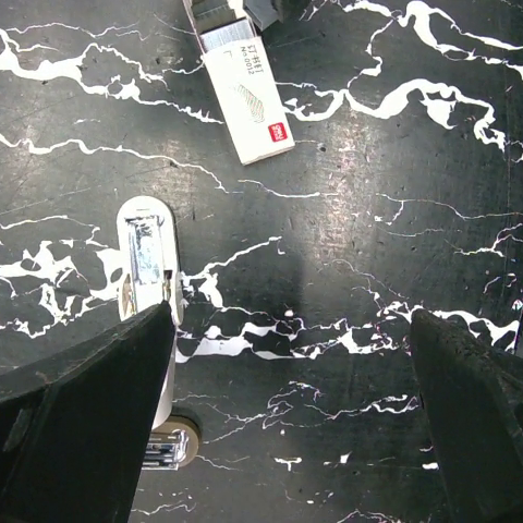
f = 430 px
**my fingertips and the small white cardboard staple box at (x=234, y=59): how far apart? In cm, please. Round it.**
13 centimetres.

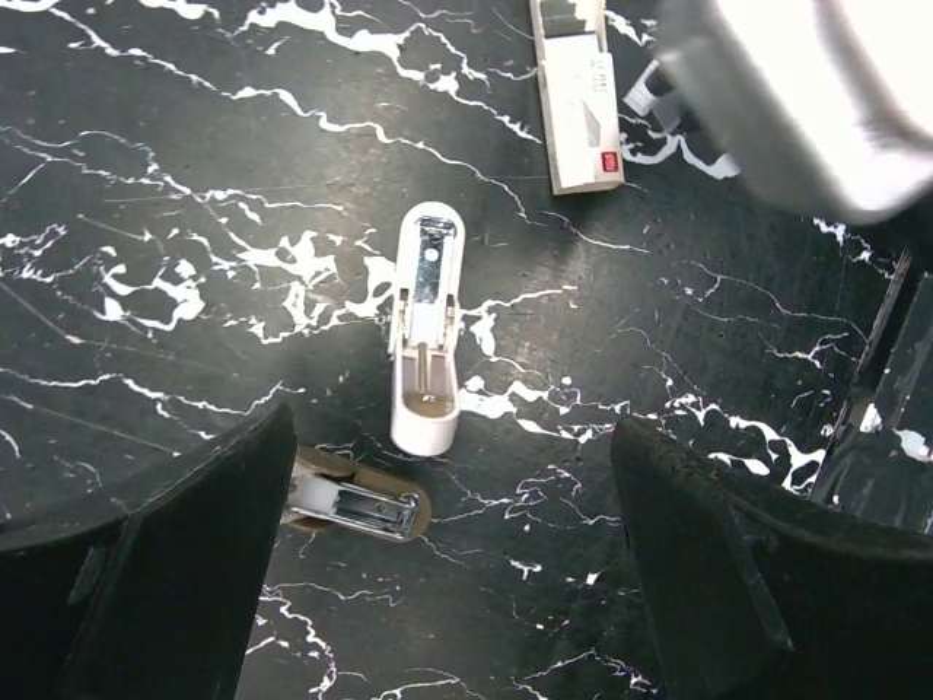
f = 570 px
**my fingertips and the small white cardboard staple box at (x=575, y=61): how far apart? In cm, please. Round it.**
17 centimetres.

